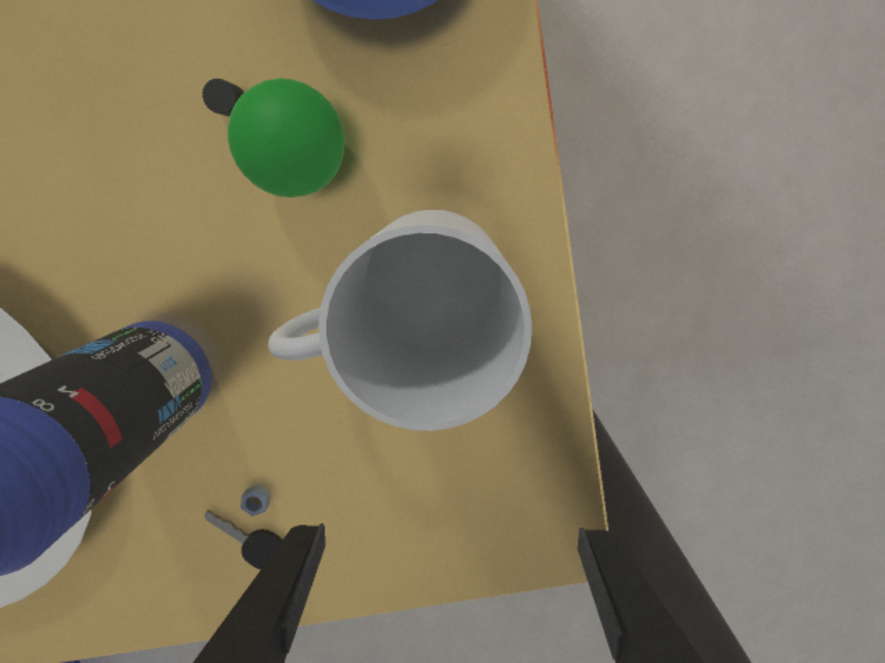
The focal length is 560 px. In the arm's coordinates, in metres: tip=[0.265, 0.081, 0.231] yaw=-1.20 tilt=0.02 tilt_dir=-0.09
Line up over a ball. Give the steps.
Ball: pixel (285, 137)
Spot straight below the gripper: (450, 292)
Gap right in the picture ≈ -0.077 m
Gap up in the picture ≈ 0.081 m
Picture right, in the arm's axes = (cos(yaw), sin(yaw)) = (cos(-1.20), sin(-1.20)) = (0.362, -0.932)
Picture up, in the arm's axes = (-sin(yaw), cos(yaw)) = (0.932, 0.362)
Move = gap right · picture right + gap up · picture up = -0.077 · (0.362, -0.932) + 0.081 · (0.932, 0.362) = (0.048, 0.101) m
Goal = tip + move = (0.265, 0.081) + (0.048, 0.101) = (0.313, 0.182) m
Distance to move = √(0.048² + 0.101²) = 0.112 m
Lined up before moving (within 0.02 m)? 0.112 ≥ 0.02, so no
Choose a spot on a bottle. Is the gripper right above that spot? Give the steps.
Bottle: pixel (89, 428)
Spot straight below the gripper: (450, 292)
Gap right in the picture ≈ -0.150 m
Gap up in the picture ≈ -0.038 m
Picture right, in the arm's axes = (cos(yaw), sin(yaw)) = (cos(-1.20), sin(-1.20)) = (0.362, -0.932)
Picture up, in the arm's axes = (-sin(yaw), cos(yaw)) = (0.932, 0.362)
Move = gap right · picture right + gap up · picture up = -0.150 · (0.362, -0.932) + (-0.038) · (0.932, 0.362) = (-0.090, 0.126) m
Goal = tip + move = (0.265, 0.081) + (-0.090, 0.126) = (0.175, 0.207) m
Distance to move = √((-0.090)² + 0.126²) = 0.155 m
Lined up (within 0.02 m)? 0.155 ≥ 0.02, so no
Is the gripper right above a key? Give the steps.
Key: pixel (250, 543)
Spot straight below the gripper: (450, 292)
Gap right in the picture ≈ -0.131 m
Gap up in the picture ≈ -0.171 m
Picture right, in the arm's axes = (cos(yaw), sin(yaw)) = (cos(-1.20), sin(-1.20)) = (0.362, -0.932)
Picture up, in the arm's axes = (-sin(yaw), cos(yaw)) = (0.932, 0.362)
Move = gap right · picture right + gap up · picture up = -0.131 · (0.362, -0.932) + (-0.171) · (0.932, 0.362) = (-0.207, 0.060) m
Goal = tip + move = (0.265, 0.081) + (-0.207, 0.060) = (0.058, 0.141) m
Distance to move = √((-0.207)² + 0.060²) = 0.216 m
Lined up (within 0.02 m)? 0.216 ≥ 0.02, so no
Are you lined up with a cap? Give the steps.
Cap: pixel (220, 95)
Spot straight below the gripper: (450, 292)
Gap right in the picture ≈ -0.118 m
Gap up in the picture ≈ 0.104 m
Picture right, in the arm's axes = (cos(yaw), sin(yaw)) = (cos(-1.20), sin(-1.20)) = (0.362, -0.932)
Picture up, in the arm's axes = (-sin(yaw), cos(yaw)) = (0.932, 0.362)
Move = gap right · picture right + gap up · picture up = -0.118 · (0.362, -0.932) + 0.104 · (0.932, 0.362) = (0.054, 0.148) m
Goal = tip + move = (0.265, 0.081) + (0.054, 0.148) = (0.319, 0.229) m
Distance to move = √(0.054² + 0.148²) = 0.158 m
Lined up (within 0.02 m)? 0.158 ≥ 0.02, so no
